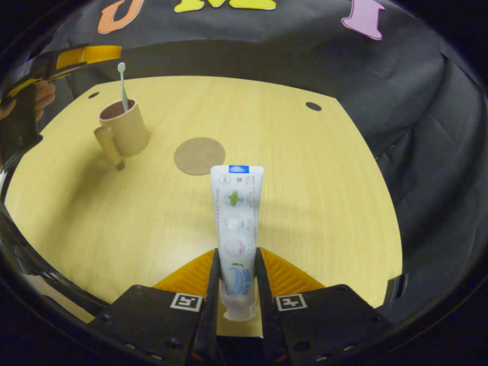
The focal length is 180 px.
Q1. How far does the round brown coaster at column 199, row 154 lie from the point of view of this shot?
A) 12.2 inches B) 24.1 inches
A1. A

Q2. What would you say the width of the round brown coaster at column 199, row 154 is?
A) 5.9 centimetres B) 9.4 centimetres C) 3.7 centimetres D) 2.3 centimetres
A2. B

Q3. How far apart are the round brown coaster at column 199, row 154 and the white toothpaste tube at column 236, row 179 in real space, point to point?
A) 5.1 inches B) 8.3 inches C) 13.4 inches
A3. B

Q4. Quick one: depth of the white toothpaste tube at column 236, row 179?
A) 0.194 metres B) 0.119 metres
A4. B

